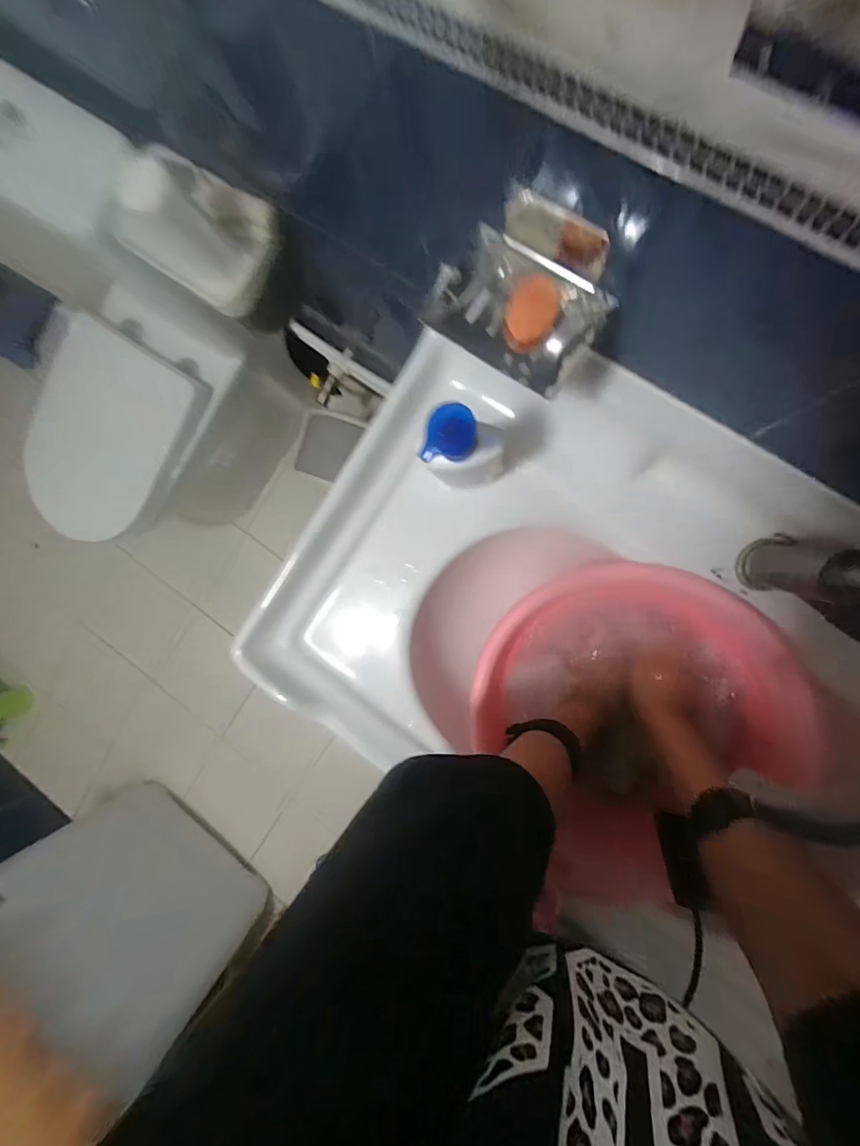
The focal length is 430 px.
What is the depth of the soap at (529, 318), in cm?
31.0
